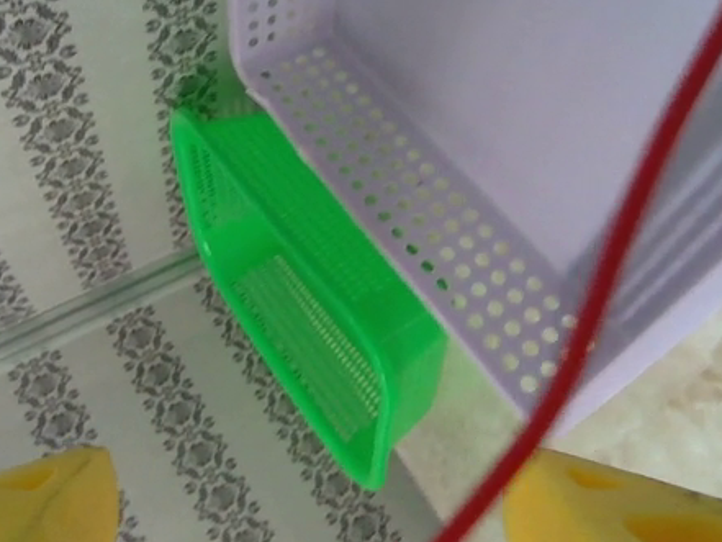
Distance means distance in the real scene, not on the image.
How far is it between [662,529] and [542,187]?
320 mm

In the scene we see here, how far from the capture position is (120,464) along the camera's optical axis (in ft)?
2.59

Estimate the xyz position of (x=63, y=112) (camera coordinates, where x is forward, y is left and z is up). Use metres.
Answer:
(0.565, 0.275, 0.146)

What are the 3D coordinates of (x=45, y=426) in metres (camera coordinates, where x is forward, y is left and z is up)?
(0.789, 0.398, -0.197)

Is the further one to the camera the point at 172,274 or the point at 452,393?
the point at 172,274

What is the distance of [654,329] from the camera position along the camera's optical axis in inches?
9.68

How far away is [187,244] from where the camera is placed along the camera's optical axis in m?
0.90

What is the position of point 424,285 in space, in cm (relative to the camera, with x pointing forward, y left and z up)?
(38.7, -3.7, -0.8)

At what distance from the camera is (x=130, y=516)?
767mm

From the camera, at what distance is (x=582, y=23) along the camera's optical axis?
30.6 centimetres

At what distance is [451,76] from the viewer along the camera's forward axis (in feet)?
1.31

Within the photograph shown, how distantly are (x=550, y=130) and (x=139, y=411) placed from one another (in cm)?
66.2

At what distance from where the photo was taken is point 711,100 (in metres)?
0.27

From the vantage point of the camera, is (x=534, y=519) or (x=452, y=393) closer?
(x=534, y=519)

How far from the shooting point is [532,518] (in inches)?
3.39

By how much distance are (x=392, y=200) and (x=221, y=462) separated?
0.53 metres

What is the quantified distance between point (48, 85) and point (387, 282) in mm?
338

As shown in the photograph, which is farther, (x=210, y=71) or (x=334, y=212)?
(x=210, y=71)

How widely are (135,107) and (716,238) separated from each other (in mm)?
516

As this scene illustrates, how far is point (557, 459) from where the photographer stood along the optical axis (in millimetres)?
88

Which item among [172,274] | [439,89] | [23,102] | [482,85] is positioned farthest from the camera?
[172,274]

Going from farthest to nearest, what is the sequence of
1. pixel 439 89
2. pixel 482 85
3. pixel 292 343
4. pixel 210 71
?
pixel 292 343 → pixel 210 71 → pixel 439 89 → pixel 482 85

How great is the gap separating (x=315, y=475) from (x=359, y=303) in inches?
17.05
